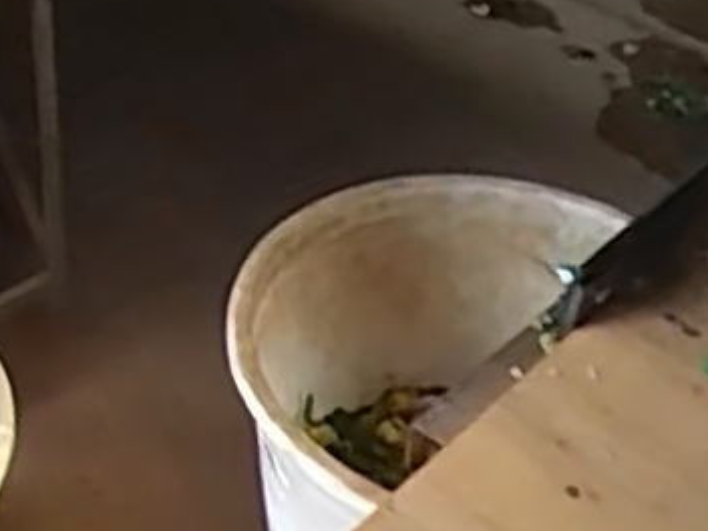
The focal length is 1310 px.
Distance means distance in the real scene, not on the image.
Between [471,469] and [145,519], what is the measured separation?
41.59 inches

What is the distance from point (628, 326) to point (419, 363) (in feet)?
3.070

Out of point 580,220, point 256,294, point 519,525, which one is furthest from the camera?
point 580,220

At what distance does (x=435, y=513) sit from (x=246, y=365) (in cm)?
62.3

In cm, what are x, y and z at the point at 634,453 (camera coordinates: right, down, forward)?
(21.5, 14.5, 103.0)

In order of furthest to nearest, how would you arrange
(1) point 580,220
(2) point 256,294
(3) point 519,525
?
1. (1) point 580,220
2. (2) point 256,294
3. (3) point 519,525

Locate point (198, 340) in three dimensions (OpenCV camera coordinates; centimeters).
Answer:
(-25.5, 12.4, 212.6)

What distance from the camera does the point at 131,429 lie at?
2.047 meters

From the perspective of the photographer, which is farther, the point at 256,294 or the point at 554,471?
the point at 256,294

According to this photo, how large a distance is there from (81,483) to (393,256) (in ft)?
1.945

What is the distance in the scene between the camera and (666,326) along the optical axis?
3.706 ft

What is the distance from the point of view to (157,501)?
6.405 ft

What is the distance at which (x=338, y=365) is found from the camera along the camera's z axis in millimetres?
2037

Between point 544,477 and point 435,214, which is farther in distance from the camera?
point 435,214

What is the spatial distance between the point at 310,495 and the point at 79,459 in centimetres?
63.3

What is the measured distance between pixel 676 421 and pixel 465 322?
943mm

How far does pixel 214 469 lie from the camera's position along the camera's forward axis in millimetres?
1964

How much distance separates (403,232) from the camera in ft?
6.205

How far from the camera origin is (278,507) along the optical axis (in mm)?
1537

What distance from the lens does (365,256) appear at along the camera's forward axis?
190.9 centimetres

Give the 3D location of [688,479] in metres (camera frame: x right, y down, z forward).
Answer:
(0.254, 0.164, 1.023)

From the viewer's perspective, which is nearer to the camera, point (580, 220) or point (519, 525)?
point (519, 525)

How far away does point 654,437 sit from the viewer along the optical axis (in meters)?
1.048
